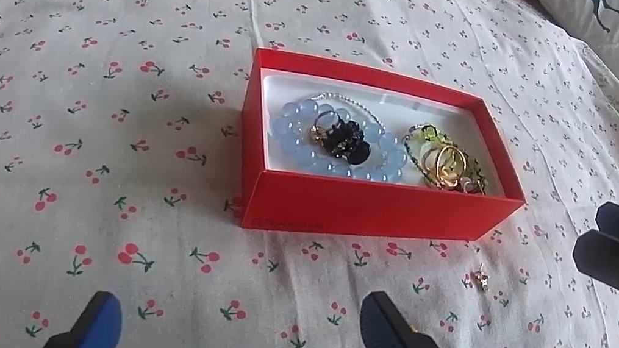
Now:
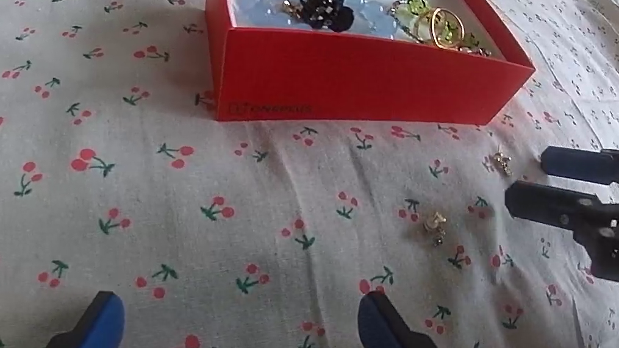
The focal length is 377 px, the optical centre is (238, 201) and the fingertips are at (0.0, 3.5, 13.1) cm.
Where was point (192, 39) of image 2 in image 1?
[227, 143]
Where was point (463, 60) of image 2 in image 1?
[460, 199]
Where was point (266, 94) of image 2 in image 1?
[285, 215]
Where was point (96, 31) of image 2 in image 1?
[142, 120]
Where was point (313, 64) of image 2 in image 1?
[328, 200]
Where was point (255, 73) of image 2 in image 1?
[278, 203]
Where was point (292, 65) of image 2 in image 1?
[310, 199]
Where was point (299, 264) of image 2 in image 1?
out of view
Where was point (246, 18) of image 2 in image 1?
[277, 143]
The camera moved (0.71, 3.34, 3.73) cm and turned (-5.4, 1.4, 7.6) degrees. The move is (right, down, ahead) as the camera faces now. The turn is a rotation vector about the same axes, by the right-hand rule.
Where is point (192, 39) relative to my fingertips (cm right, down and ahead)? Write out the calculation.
Match in image 1: (227, 143)
Lens distortion: too large to triangulate
Depth by eye ≈ 19.4 cm
Right of the camera ≈ -2.5 cm
Down from the camera ≈ -9.0 cm
From the fingertips = (right, down, depth) − fingertips = (-2.5, -9.0, 19.4) − (0.0, 3.5, 13.1) = (-2.5, -12.5, 6.3) cm
Between the fingers? no
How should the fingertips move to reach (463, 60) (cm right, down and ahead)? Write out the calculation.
Match in image 1: (460, 199)
Lens distortion: too large to triangulate
Depth by eye ≈ 14.7 cm
Right of the camera ≈ 10.8 cm
Down from the camera ≈ -6.7 cm
From the fingertips = (right, down, depth) − fingertips = (10.8, -6.7, 14.7) − (0.0, 3.5, 13.1) = (10.8, -10.2, 1.6) cm
Between the fingers? no
